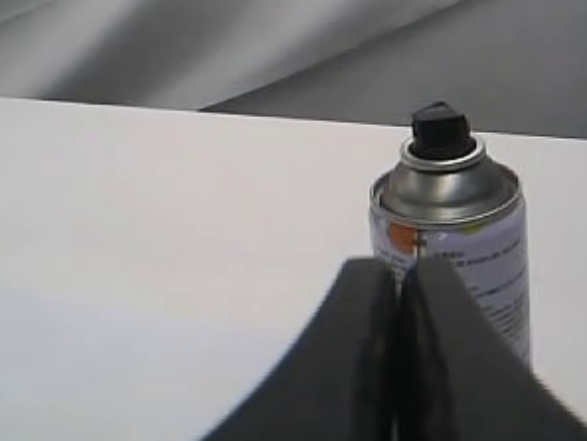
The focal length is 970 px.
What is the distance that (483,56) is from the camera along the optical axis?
99.4 cm

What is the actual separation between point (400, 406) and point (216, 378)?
1.322ft

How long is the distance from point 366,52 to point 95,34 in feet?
1.021

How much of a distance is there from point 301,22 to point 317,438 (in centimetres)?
96.9

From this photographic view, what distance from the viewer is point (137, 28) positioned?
108.9cm

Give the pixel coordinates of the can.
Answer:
(455, 252)

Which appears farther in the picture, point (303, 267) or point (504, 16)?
point (504, 16)

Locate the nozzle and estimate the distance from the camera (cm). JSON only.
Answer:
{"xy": [433, 129], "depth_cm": 35.0}

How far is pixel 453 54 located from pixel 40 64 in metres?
0.493

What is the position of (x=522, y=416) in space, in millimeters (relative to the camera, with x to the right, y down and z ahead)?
(19, 16, 81)

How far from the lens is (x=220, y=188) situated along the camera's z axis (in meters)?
0.707

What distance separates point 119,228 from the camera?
2.196ft

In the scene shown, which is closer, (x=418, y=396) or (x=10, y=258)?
(x=418, y=396)

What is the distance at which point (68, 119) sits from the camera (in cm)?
87.5

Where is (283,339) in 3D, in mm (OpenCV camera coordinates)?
(-5, 62, 528)

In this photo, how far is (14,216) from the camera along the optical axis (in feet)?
2.325

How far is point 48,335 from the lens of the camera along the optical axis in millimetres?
563

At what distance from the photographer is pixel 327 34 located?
1019mm

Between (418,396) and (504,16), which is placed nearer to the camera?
(418,396)
